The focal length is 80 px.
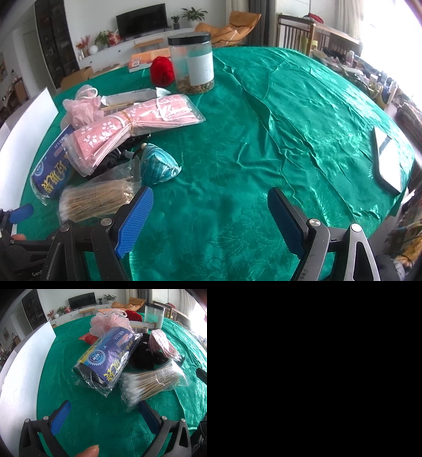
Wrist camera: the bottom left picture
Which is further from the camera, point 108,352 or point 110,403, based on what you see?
point 110,403

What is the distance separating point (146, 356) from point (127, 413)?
3.67 inches

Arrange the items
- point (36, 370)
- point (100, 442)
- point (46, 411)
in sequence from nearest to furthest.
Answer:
point (100, 442)
point (46, 411)
point (36, 370)

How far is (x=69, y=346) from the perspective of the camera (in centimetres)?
21.4

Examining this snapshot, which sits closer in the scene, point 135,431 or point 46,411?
point 135,431

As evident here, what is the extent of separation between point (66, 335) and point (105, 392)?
0.302 m

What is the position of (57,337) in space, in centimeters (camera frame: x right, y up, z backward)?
(-21.3, 18.3, -28.3)

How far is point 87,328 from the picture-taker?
27.9 cm

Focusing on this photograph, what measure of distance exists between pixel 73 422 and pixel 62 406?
37 mm

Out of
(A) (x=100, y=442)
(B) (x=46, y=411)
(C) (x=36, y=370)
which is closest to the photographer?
(A) (x=100, y=442)

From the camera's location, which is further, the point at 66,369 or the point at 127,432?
the point at 66,369

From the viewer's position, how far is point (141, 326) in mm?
166

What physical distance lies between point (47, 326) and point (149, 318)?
0.403 meters

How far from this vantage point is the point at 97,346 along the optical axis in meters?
0.097

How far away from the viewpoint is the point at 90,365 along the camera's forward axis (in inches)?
3.34

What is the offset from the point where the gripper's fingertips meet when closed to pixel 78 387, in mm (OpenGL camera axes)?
(-46, 18, -5)

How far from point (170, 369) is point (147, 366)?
41 mm

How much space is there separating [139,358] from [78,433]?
0.154 m

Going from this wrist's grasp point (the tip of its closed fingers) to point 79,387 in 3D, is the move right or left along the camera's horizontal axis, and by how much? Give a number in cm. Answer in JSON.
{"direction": "left", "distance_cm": 4.4}

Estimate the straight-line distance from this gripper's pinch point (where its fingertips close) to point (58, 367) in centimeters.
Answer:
13.2

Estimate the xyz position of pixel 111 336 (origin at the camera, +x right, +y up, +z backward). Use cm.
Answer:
(0.9, 5.9, -10.4)

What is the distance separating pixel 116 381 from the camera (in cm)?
10.1

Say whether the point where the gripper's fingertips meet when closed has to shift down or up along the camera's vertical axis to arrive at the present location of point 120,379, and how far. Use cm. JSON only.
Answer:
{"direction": "up", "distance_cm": 3.2}

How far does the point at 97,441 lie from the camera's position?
84 millimetres

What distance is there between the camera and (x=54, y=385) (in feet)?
0.472

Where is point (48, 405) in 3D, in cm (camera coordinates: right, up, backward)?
(-10.9, -5.4, -12.0)

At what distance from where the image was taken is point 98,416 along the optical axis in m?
0.106
